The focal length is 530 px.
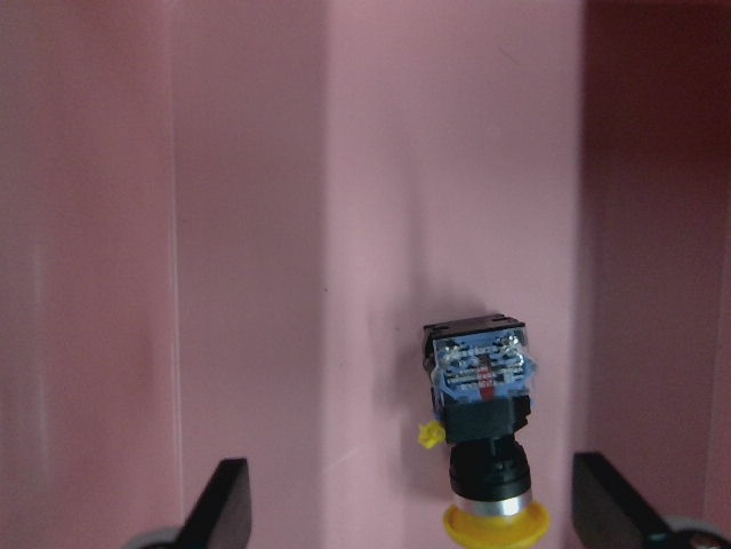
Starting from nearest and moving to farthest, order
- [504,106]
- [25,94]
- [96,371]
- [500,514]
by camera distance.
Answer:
[25,94] → [96,371] → [500,514] → [504,106]

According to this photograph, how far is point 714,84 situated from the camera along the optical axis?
202mm

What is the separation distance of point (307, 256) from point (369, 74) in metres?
0.072

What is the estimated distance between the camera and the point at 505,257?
20.8 centimetres

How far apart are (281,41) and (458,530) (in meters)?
0.187

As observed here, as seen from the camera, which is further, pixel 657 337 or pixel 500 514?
pixel 657 337

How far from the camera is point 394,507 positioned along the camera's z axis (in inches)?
8.51

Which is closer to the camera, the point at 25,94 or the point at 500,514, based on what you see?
the point at 25,94

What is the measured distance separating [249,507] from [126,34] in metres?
0.147

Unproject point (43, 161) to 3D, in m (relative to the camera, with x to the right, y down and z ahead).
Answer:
(-0.078, -0.027, 0.127)

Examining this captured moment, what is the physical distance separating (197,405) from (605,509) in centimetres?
14.8

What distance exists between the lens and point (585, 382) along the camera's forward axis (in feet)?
0.701

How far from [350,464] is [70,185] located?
14.4 cm

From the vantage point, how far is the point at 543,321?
21.1cm

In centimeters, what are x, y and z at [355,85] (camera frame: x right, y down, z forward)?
(-0.4, -7.1, 19.8)

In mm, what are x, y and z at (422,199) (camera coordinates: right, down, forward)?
(21, -29, 204)

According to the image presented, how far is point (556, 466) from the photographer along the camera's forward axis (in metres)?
0.217

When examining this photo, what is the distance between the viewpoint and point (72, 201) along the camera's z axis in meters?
0.138

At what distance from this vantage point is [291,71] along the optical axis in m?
0.195

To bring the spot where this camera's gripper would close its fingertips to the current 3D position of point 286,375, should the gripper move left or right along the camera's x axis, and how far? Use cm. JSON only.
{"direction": "left", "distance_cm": 4.4}

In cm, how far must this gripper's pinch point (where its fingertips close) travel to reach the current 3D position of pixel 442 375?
3.7

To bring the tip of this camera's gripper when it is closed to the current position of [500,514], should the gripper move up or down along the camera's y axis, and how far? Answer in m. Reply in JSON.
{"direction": "down", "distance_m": 0.023}

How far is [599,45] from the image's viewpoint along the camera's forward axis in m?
0.199

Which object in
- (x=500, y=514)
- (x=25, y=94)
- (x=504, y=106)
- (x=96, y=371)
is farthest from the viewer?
(x=504, y=106)

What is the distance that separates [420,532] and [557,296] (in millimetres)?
111

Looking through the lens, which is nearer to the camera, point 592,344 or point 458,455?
point 458,455

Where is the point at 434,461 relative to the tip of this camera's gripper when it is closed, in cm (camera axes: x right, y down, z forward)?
(1.5, 1.7, 5.4)
